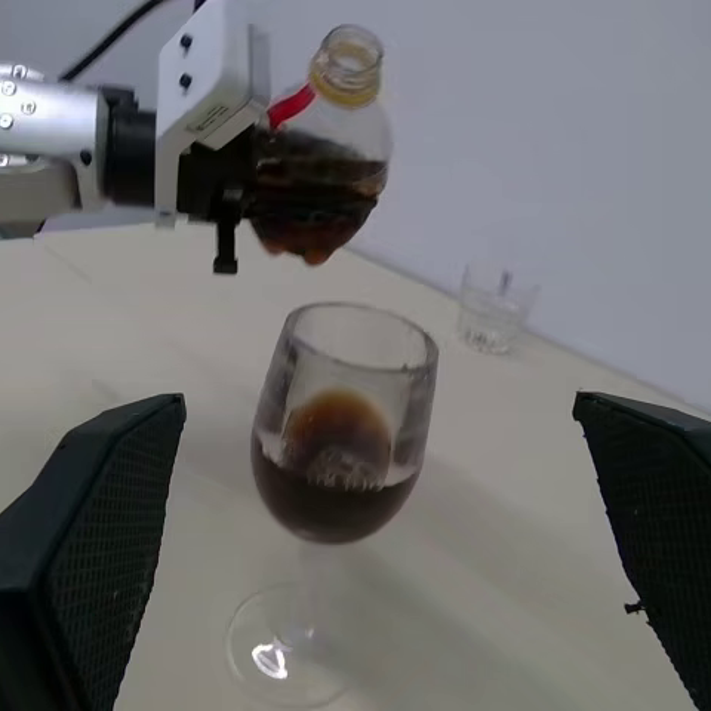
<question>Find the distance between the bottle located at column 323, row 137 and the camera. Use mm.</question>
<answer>Estimated at 262 mm.</answer>
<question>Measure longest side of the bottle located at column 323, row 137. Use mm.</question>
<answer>Around 115 mm, longest side.</answer>
